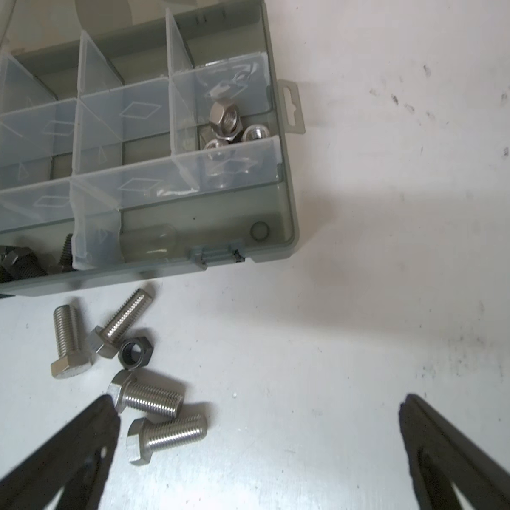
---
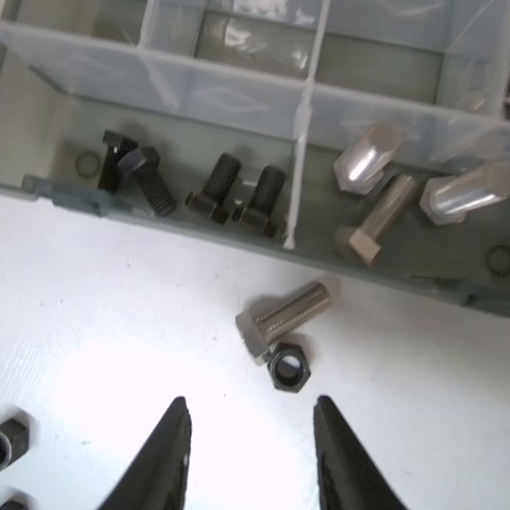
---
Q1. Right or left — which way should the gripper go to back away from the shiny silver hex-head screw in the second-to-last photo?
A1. right

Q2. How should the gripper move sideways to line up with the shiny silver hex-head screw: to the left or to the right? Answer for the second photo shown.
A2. right

